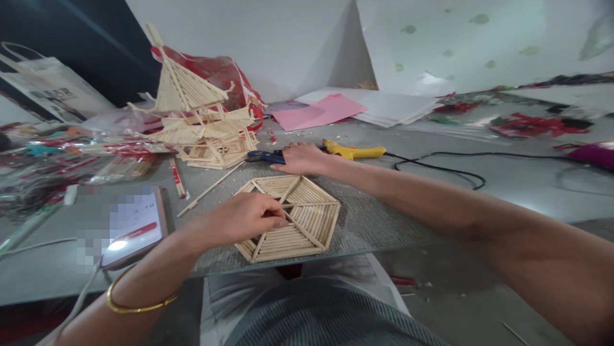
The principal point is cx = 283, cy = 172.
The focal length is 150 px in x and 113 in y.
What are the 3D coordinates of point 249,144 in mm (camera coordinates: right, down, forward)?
(-83, -90, 369)

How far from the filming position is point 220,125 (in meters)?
0.305

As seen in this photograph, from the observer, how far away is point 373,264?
0.369 meters

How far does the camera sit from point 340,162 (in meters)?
0.235

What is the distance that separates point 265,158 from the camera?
13.48 inches

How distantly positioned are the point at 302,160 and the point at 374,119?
36.6 centimetres

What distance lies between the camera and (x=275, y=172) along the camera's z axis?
0.328m

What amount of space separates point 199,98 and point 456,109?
29.50 inches

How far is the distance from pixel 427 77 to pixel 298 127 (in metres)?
0.637

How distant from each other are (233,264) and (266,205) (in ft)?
0.355

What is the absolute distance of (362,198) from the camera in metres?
0.251

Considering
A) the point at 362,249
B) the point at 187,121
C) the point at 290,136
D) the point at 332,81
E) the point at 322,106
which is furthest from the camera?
the point at 332,81

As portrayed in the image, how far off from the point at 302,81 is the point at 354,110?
46.6 cm

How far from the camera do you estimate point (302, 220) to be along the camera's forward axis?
0.221 m

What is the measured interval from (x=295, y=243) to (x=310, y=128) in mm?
434

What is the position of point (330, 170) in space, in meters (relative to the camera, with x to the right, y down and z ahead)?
(0.073, -0.002, 0.235)

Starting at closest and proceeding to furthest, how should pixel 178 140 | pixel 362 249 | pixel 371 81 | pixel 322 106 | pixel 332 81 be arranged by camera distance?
pixel 362 249
pixel 178 140
pixel 322 106
pixel 371 81
pixel 332 81

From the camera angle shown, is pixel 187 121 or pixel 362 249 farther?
pixel 187 121

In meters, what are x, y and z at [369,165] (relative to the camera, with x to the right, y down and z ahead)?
(0.124, -0.011, 0.218)

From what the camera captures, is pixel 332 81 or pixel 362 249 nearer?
pixel 362 249

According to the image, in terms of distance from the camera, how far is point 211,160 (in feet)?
1.056

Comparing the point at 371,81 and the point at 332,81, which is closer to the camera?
the point at 371,81

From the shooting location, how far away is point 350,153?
12.77 inches
